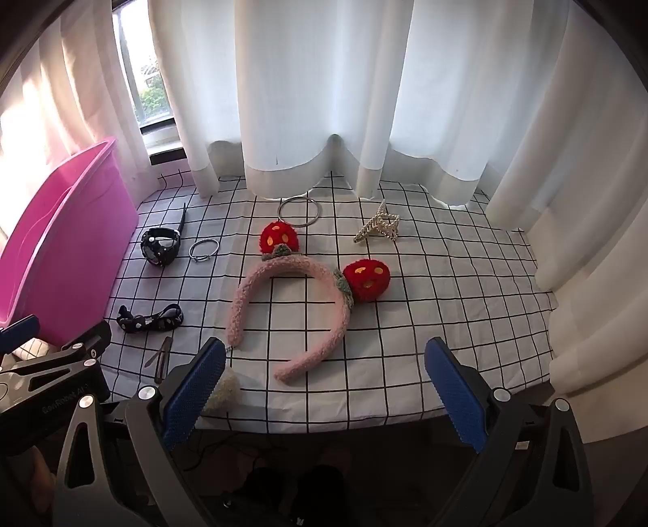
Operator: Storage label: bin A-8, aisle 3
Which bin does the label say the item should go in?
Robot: Bin A-8
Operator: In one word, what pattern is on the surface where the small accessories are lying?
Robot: Grid
Operator: Measure how far the headband located at (342, 315) and the spot at (350, 191) are from each other. Reply in plain English.
Robot: Straight-line distance, the headband located at (342, 315) to the spot at (350, 191): 262 mm.
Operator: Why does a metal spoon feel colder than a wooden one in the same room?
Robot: Metal conducts heat away from your hand faster than wood does.
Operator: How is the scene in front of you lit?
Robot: Daylight comes in through the window and the pale curtains, while the bottom edge of the view is dark.
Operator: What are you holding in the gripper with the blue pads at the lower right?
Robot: Nothing, it's empty
Operator: For this image, determine the depth of the headband located at (342, 315). Use a full sentence.
Robot: The range from the camera to the headband located at (342, 315) is 297 mm.
